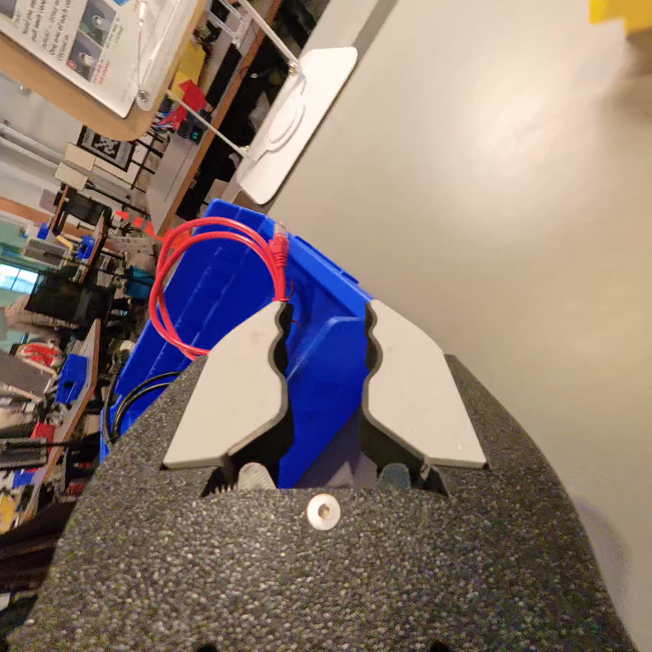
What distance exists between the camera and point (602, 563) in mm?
121

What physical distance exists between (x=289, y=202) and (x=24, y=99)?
7.95m

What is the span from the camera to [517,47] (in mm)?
207

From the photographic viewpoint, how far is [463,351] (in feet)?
0.59

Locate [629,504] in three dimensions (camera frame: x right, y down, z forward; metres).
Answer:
(0.133, 0.078, 0.120)

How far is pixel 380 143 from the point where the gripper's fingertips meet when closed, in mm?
228

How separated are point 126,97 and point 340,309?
0.40 meters

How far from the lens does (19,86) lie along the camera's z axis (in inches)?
188.32

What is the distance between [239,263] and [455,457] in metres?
0.29

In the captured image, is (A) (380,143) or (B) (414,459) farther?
(A) (380,143)

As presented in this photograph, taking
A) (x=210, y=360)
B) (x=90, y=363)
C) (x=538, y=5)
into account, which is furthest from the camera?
(x=90, y=363)

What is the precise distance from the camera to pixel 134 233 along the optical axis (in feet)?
15.68

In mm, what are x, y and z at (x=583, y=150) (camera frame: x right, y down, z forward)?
(154, -105, 163)

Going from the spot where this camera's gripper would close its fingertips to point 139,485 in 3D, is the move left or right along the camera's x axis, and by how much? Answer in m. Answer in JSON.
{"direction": "left", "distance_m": 0.038}

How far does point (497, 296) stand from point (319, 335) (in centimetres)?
12.1

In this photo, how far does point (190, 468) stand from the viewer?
0.06 metres

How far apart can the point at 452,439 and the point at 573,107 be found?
23.4 centimetres

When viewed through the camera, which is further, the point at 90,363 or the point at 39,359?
the point at 39,359

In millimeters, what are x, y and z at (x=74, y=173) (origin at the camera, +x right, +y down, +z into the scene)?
(-3656, -2227, 3983)

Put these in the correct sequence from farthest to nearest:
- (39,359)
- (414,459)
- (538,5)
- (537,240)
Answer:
(39,359) > (538,5) > (537,240) > (414,459)

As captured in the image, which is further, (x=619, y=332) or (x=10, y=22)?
(x=10, y=22)

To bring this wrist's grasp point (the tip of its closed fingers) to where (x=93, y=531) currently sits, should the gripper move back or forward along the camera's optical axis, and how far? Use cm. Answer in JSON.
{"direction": "back", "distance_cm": 9.4}

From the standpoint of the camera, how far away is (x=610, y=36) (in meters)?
0.17

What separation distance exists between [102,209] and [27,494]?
4612 millimetres

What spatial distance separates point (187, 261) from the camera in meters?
0.28

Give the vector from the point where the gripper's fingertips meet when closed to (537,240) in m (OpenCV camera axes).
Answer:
(0.130, -0.042, 0.024)

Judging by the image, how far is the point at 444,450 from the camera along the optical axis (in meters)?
0.06
